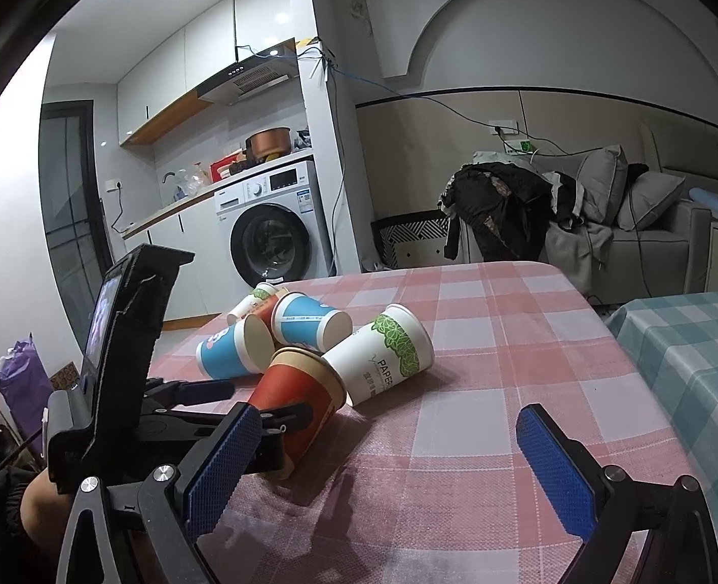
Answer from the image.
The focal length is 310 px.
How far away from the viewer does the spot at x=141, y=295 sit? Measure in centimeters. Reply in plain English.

Along the camera's viewing axis, the spot at x=141, y=295 is 11.7 cm out.

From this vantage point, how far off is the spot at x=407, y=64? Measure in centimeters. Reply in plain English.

The camera sees the spot at x=407, y=64 at a depth of 162.0 cm.

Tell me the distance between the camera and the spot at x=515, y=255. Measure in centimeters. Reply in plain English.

From where the picture was taken, the spot at x=515, y=255 is about 104.0 cm away.

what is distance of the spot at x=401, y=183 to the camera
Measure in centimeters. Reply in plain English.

Measured from the camera, the spot at x=401, y=183 is 193.2 cm away.

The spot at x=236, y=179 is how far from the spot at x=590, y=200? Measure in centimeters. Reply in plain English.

Measured in 3D, the distance from the spot at x=590, y=200 to the spot at x=236, y=179 is 182.9 cm.

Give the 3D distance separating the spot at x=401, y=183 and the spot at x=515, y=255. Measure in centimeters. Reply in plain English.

A string stretched from the spot at x=401, y=183 to the spot at x=515, y=255 would measure 110.0 cm.

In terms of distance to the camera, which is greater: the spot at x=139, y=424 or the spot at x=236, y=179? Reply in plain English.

Comparing the spot at x=236, y=179 and the spot at x=139, y=424, the more distant object is the spot at x=236, y=179.

